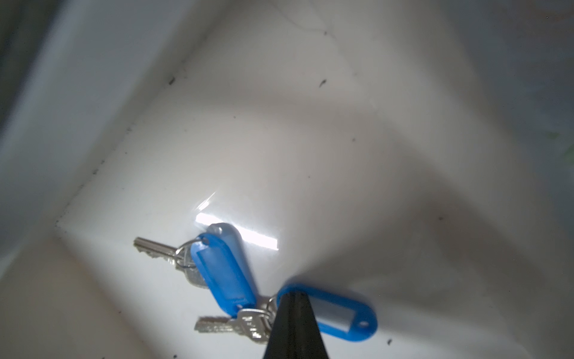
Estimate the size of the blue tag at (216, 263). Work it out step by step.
Actual size ≈ 4.2 cm
Edge pixels: (200, 234), (241, 308)
Apparent size = sqrt((241 - 200)^2 + (308 - 234)^2) = 85 px
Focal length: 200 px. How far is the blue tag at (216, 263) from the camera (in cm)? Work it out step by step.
Depth = focal length * actual size / apparent size = 200 * 4.2 / 85 = 9.9 cm
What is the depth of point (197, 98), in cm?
8.6
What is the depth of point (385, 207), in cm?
8.4
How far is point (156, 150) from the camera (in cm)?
9.6
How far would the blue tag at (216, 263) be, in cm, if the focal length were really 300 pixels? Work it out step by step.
Depth = focal length * actual size / apparent size = 300 * 4.2 / 85 = 14.8 cm
